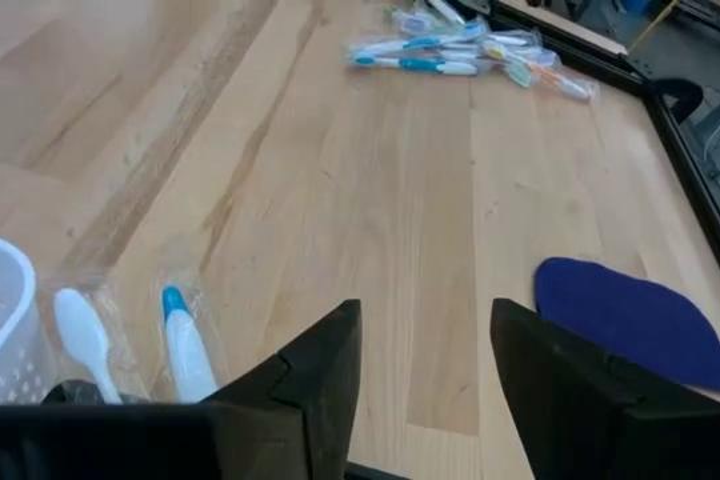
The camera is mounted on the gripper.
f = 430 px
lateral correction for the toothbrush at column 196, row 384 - Left.
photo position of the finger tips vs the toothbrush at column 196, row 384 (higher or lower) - Higher.
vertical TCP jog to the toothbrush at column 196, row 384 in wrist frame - 2.2 in down.
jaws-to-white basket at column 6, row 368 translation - 5.3 in to the left, then 1.3 in down, then 0.8 in forward.
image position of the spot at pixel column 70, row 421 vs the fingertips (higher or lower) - Lower.
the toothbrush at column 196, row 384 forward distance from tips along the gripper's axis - 1.7 in.
